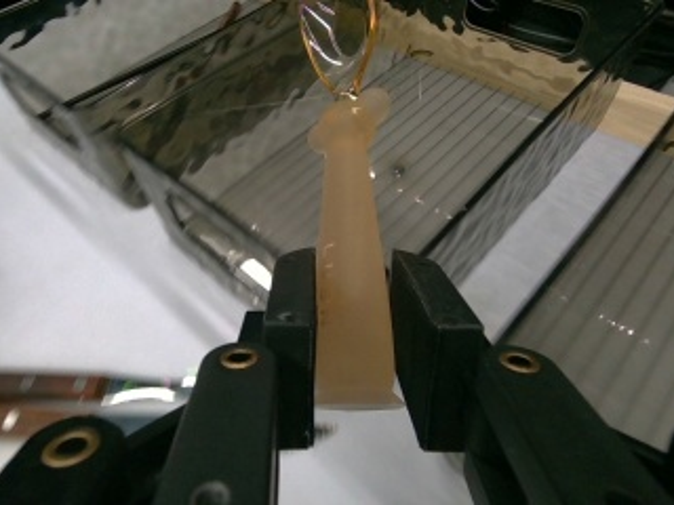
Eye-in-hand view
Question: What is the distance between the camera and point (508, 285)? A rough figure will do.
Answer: 240mm

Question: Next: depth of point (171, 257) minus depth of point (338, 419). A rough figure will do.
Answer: 57mm

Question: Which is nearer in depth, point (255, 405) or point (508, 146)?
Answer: point (255, 405)

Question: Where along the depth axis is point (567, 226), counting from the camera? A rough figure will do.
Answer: 262mm

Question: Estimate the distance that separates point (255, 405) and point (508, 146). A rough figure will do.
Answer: 285mm

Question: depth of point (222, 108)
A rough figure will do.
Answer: 272mm

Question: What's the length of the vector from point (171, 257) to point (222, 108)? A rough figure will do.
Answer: 95mm

